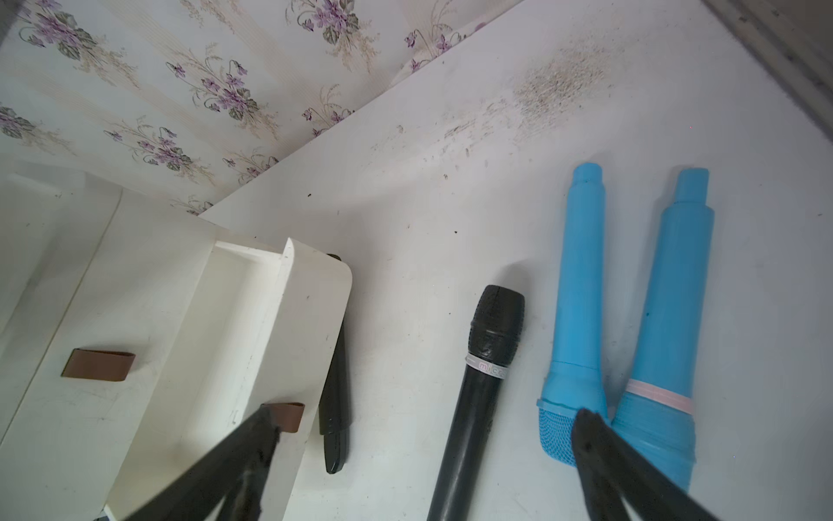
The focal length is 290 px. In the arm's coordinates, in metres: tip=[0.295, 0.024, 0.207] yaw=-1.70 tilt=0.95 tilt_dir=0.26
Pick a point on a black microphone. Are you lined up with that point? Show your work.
Black microphone: at (482, 396)
Going straight down, the gripper lands at: (527, 403)
Gap right in the picture: about -0.032 m
Gap up in the picture: about 0.005 m
Picture right, in the arm's axes = (cos(yaw), sin(yaw)) = (cos(-1.70), sin(-1.70)) = (-0.129, -0.992)
Picture up, in the arm's axes = (-sin(yaw), cos(yaw)) = (0.992, -0.129)
Move = gap right * picture right + gap up * picture up = -0.032 * (-0.129, -0.992) + 0.005 * (0.992, -0.129) = (0.009, 0.031) m
New position = tip + move = (0.295, 0.024) + (0.009, 0.031) = (0.304, 0.055) m
Distance to move = sqrt(0.009^2 + 0.031^2) = 0.032 m
Lined up (within 0.02 m)? 0.032 >= 0.02, so no
